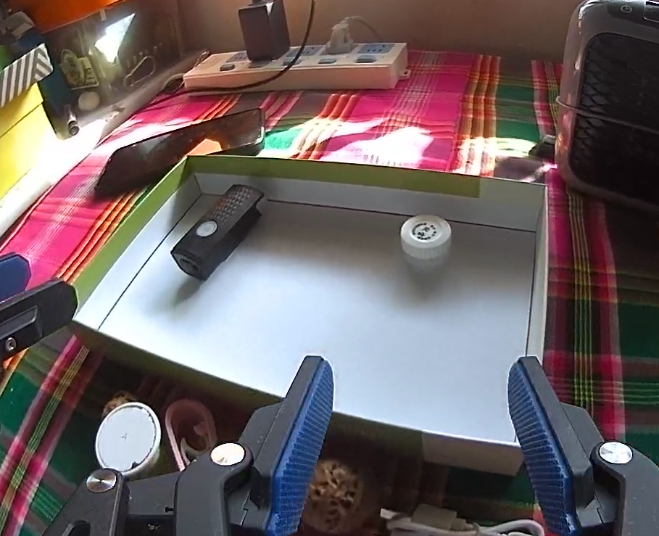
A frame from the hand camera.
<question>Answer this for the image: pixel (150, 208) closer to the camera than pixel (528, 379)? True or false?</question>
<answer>false</answer>
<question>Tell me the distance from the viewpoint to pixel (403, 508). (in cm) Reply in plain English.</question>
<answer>Along the camera's viewing axis, pixel (403, 508) is 15.4cm out.</answer>
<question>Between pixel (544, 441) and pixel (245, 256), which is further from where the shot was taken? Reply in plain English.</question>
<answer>In terms of distance to the camera, between pixel (245, 256) and pixel (544, 441) the larger belongs to pixel (245, 256).</answer>
